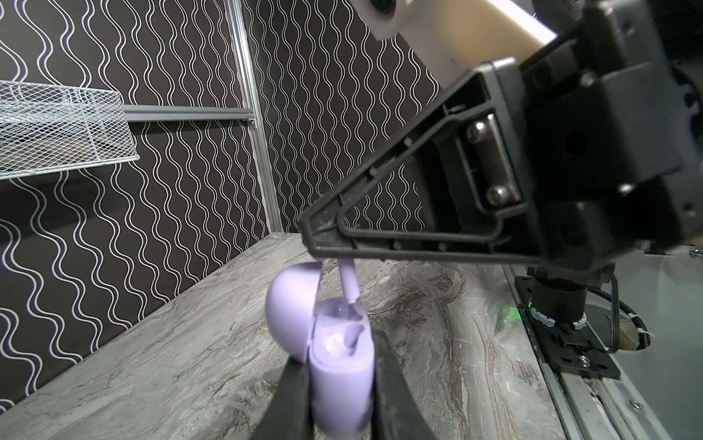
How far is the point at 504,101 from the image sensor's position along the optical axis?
0.079m

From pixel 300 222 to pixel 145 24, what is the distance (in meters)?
0.763

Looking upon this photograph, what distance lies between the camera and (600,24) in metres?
0.063

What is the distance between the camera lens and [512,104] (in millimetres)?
80

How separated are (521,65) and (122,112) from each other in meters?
0.560

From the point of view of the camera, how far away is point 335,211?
0.088 m

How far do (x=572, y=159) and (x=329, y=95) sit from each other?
0.737 meters

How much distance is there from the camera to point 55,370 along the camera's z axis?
1.403 feet

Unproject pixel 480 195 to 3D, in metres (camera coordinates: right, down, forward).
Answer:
(0.048, -0.003, 0.087)

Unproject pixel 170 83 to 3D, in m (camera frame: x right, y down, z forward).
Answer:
(-0.442, -0.288, 0.618)

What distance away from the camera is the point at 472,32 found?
0.326 feet

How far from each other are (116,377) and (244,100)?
28.91 inches

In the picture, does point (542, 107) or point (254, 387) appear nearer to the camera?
point (542, 107)

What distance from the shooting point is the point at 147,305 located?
56.2 centimetres

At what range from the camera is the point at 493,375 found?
1.063ft

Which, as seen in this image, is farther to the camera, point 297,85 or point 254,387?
point 297,85

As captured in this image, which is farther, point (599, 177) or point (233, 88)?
point (233, 88)
